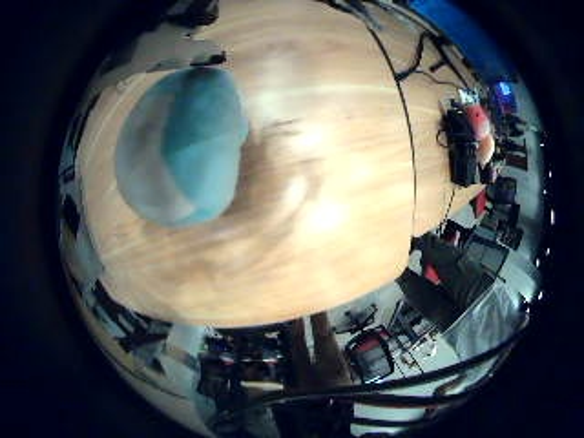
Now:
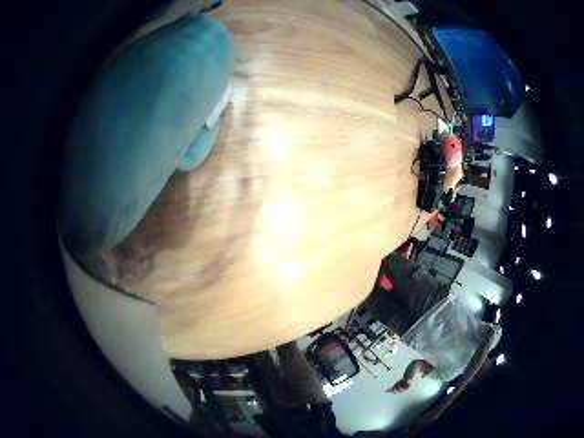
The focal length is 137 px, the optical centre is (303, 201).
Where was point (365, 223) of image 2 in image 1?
[385, 185]
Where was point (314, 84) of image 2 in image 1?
[315, 79]
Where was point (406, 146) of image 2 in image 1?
[425, 118]
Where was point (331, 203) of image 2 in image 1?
[345, 164]
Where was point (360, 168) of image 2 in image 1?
[368, 135]
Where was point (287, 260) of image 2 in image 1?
[314, 212]
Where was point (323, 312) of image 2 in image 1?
[355, 282]
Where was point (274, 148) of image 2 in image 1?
[294, 127]
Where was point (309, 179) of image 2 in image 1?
[323, 146]
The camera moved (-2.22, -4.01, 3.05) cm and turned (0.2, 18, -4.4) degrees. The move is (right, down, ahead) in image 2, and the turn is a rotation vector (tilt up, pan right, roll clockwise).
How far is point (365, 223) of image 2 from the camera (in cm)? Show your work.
Same point in image 1: (385, 185)
Lens distortion: too large to triangulate
Depth by eye ≈ 15.2 cm
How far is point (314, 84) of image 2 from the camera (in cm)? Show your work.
Same point in image 1: (315, 79)
Lens distortion: too large to triangulate
Depth by eye ≈ 8.6 cm
